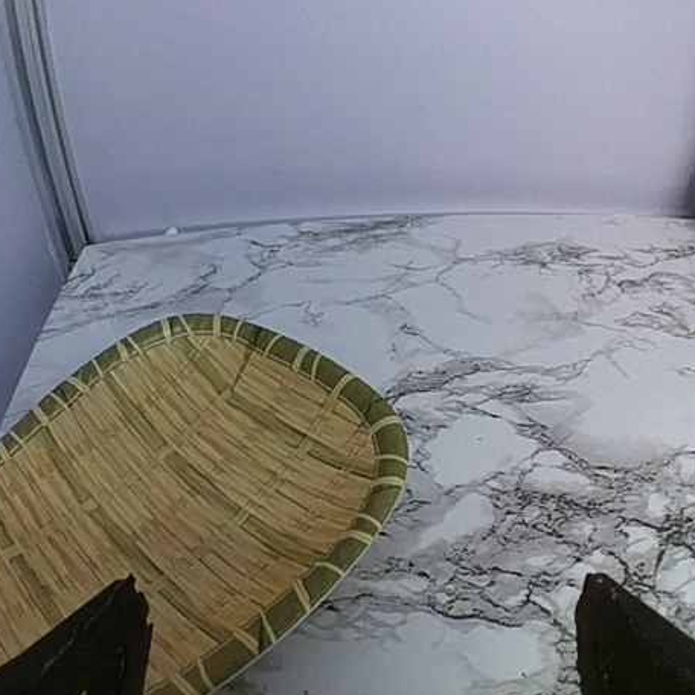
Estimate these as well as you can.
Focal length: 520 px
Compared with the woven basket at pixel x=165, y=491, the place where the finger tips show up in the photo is lower.
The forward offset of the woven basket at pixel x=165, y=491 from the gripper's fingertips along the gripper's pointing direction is 4.3 in.
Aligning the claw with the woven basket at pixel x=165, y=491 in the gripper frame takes 3.5 in to the left and 2.5 in down.
